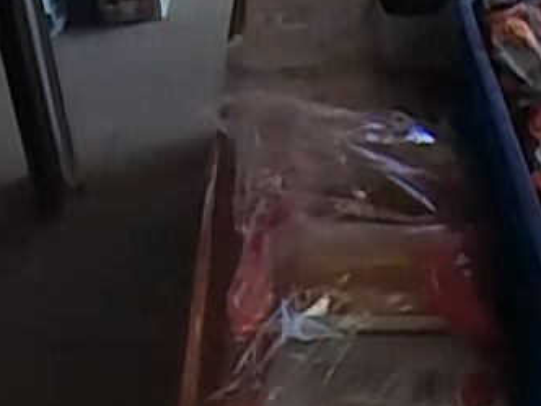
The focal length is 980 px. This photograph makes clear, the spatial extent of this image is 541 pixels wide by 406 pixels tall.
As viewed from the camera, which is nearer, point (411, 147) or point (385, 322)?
point (385, 322)

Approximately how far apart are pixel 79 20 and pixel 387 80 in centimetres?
99.1

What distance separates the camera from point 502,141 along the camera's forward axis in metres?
0.712

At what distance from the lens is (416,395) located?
0.676 meters

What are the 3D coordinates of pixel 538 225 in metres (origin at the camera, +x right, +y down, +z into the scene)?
(0.180, 0.015, 0.654)

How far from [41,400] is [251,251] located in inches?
24.24

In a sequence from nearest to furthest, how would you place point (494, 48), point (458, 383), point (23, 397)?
point (458, 383)
point (494, 48)
point (23, 397)

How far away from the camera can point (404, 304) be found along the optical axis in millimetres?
690

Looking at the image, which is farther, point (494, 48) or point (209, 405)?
point (494, 48)

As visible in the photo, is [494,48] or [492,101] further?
[494,48]

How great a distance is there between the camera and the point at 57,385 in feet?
4.108

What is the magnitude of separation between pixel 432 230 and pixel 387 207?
0.040 m

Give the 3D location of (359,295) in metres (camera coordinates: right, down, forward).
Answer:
(0.062, 0.065, 0.686)

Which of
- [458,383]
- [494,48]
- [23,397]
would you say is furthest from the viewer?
[23,397]

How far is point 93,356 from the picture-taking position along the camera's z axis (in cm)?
123.2

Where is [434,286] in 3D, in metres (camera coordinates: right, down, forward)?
(0.115, 0.058, 0.686)

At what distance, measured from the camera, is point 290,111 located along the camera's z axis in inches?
36.49

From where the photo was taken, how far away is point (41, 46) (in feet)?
6.150

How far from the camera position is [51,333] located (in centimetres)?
122.5

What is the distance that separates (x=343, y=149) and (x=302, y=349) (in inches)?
8.46

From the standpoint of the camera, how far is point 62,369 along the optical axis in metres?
1.243

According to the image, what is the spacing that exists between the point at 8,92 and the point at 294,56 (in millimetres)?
1069

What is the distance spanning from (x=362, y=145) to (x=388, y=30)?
237mm
